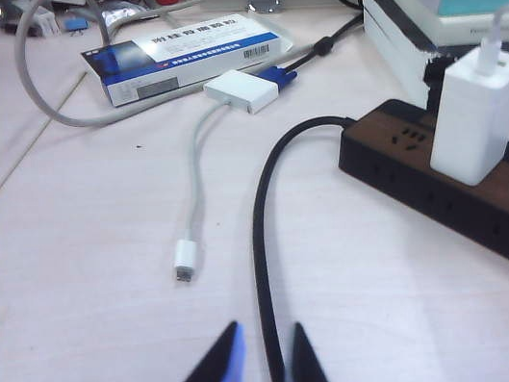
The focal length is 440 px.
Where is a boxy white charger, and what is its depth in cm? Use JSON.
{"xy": [478, 117], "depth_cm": 24.3}
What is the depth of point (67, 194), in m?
0.316
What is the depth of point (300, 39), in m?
0.537
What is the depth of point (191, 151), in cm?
35.1
